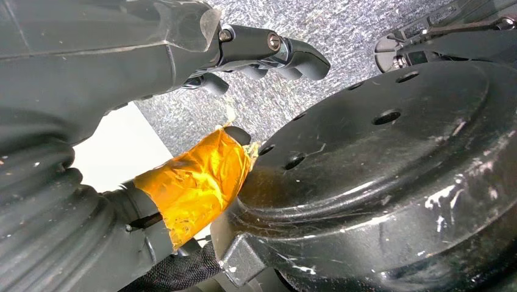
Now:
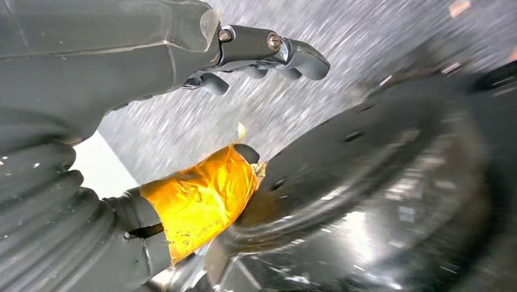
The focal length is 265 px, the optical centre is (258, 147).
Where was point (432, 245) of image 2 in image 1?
[459, 254]
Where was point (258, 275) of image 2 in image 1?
[264, 255]
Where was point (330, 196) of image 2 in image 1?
[352, 191]
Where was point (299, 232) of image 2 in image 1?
[311, 225]
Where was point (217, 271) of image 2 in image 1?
[222, 246]
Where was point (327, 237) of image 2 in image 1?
[341, 237]
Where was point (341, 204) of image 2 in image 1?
[364, 202]
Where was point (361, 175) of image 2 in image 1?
[390, 172]
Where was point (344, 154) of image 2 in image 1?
[373, 140]
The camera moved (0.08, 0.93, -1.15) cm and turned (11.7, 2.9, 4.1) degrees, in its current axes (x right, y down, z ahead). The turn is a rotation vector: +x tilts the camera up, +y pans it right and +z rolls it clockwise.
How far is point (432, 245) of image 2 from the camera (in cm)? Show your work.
Same point in image 1: (459, 254)
Lens distortion: small
Corrected for the turn = (459, 254) rotated by (-11.7, -2.9, -4.1) degrees = (467, 302)
Disparity in y = 302 − 245 = 57 px
Pixels from centre = 302 − 147 = 155 px
Depth = (focal length × move down − pixels from centre × move ahead) / disparity = (265 × 0.93 − 155 × (-1.15)) / 57 = (246.45 − (-178.25)) / 57 = 424.7 / 57 = 7.5 cm
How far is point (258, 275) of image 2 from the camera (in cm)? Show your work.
Same point in image 1: (264, 255)
Lens distortion: small
Corrected for the turn = (264, 255) rotated by (-11.7, -2.9, -4.1) degrees = (261, 324)
Disparity in y = 324 − 275 = 49 px
Pixels from centre = 324 − 147 = 177 px
Depth = (focal length × move down − pixels from centre × move ahead) / disparity = (265 × 0.93 − 177 × (-1.15)) / 49 = (246.45 − (-203.55)) / 49 = 450 / 49 = 9.2 cm
